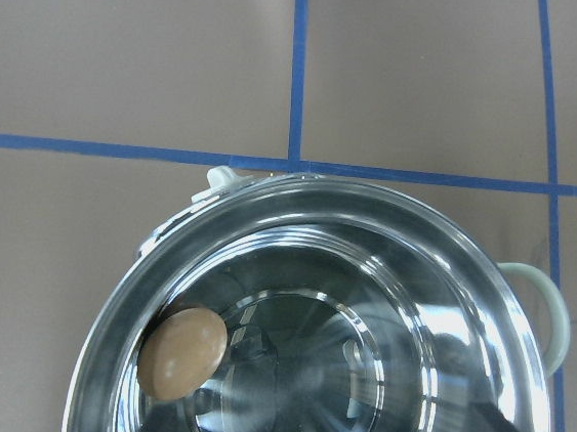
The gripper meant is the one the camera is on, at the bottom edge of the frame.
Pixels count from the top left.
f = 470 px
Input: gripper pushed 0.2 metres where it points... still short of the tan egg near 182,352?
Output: Nope
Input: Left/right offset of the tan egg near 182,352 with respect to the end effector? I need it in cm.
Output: I'd say 6.9 centimetres left.
